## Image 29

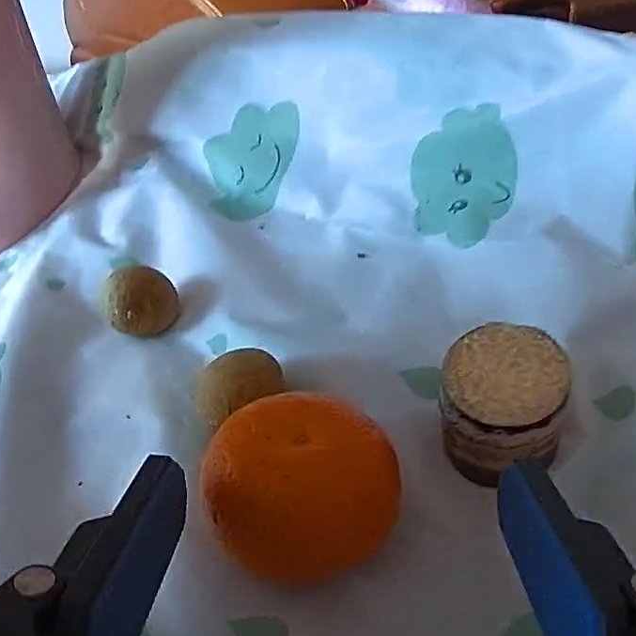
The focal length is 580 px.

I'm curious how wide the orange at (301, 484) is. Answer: 0.043 m.
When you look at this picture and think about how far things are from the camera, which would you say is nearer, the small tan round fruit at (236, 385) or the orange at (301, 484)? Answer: The orange.
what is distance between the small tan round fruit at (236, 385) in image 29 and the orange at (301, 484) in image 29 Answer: 0.043 m.
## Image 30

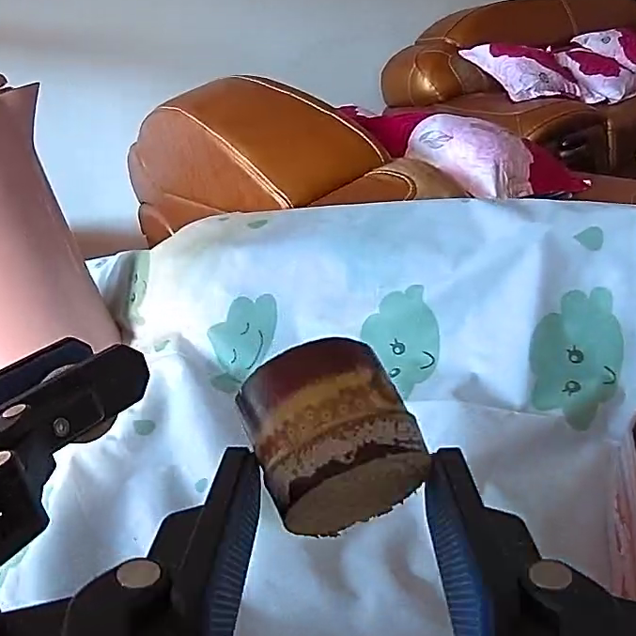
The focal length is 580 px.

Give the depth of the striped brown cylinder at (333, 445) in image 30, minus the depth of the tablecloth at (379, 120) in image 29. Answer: -0.135 m.
